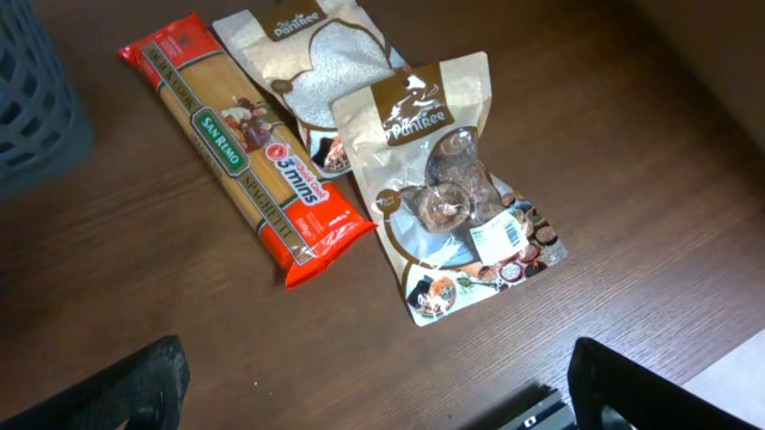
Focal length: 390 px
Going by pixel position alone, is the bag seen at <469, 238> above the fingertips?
yes

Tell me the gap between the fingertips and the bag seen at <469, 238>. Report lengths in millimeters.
292 millimetres

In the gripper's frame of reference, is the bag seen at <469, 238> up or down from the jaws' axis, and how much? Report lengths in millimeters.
down: 105 millimetres

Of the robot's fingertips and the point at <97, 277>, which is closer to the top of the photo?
the point at <97, 277>

